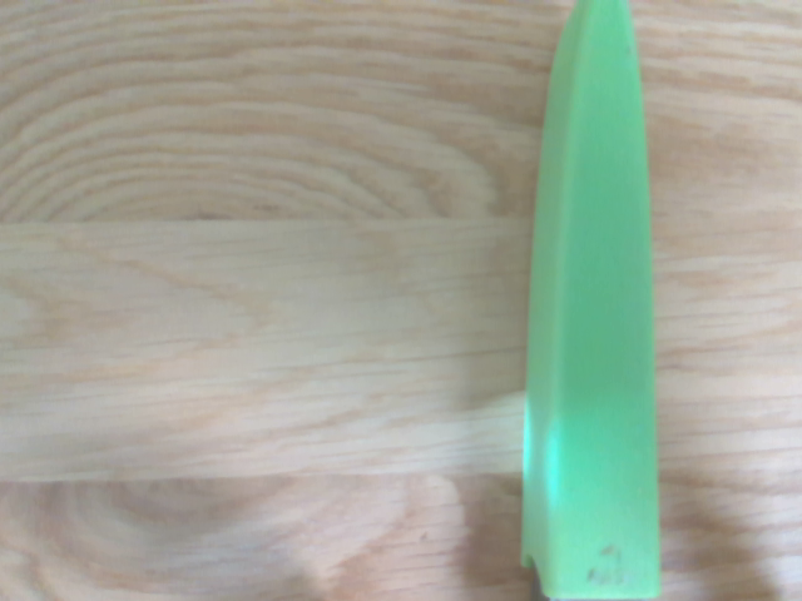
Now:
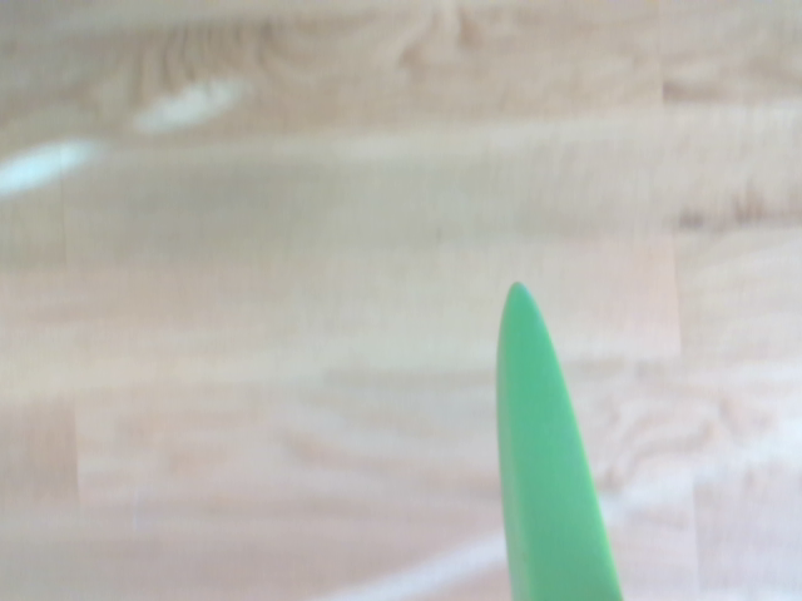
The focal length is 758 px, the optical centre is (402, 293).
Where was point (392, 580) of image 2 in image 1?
out of view
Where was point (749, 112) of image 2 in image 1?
out of view
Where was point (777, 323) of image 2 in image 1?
out of view
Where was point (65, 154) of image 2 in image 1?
out of view
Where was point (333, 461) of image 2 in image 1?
out of view
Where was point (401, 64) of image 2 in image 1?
out of view
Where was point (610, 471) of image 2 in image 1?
out of view
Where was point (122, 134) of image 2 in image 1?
out of view
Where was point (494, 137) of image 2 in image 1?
out of view
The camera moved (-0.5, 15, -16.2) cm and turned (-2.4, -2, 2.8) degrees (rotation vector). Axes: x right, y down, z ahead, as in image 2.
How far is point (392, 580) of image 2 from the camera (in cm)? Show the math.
Match in image 1: out of view, so can't triangulate
Depth by eye: about 30.9 cm
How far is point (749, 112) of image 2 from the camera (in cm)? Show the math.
Match in image 1: out of view, so can't triangulate
Depth by eye: about 30.7 cm
